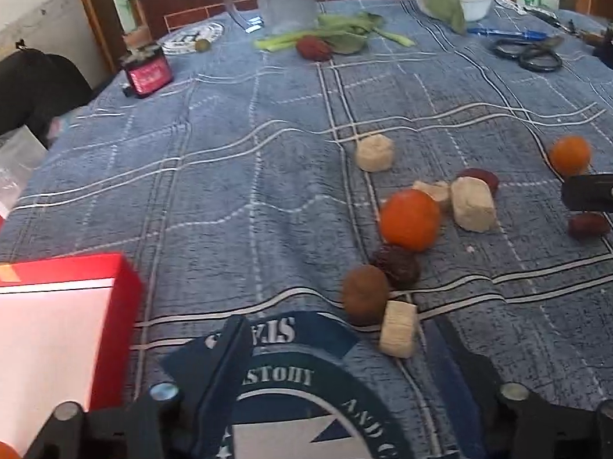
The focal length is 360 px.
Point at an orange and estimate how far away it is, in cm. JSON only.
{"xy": [409, 219], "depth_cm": 17.6}
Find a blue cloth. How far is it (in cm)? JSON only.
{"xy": [228, 185], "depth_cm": 24.3}
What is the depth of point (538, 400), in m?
0.07
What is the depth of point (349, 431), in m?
0.13
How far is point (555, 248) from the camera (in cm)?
18.3
